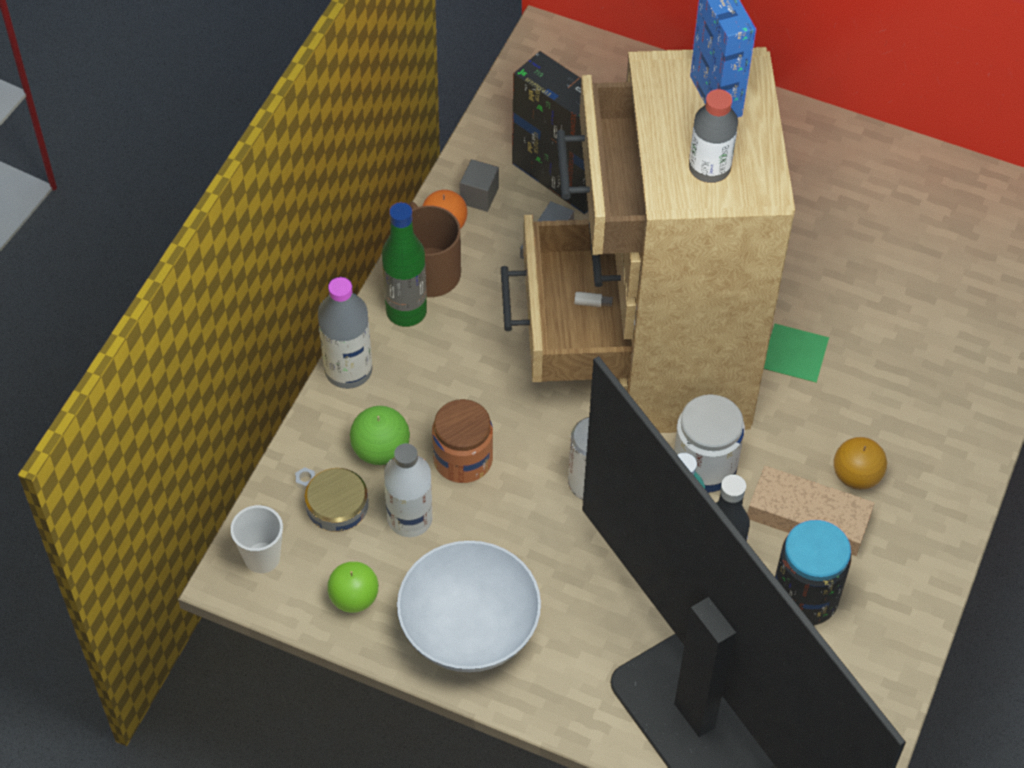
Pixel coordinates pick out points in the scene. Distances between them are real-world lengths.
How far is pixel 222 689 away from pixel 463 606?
764 millimetres

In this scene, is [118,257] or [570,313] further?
[118,257]

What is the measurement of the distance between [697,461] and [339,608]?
0.51 metres

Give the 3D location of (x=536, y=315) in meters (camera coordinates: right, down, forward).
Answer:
(0.033, -0.091, 2.802)

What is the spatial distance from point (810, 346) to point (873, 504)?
0.947 feet

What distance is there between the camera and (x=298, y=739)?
10.954 feet

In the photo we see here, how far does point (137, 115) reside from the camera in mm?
4045

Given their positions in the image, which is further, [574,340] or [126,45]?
[126,45]

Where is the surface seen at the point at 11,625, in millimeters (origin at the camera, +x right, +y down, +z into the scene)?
(-821, 396, 3444)

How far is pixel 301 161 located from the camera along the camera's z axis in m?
3.15

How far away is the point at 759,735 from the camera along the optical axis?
2.54 metres

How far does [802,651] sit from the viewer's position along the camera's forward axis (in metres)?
2.29

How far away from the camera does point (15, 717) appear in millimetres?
3355

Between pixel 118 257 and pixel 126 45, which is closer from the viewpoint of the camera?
pixel 118 257

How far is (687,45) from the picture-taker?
3285 mm

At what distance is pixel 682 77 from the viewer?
8.659ft

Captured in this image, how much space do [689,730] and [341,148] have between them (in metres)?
1.14
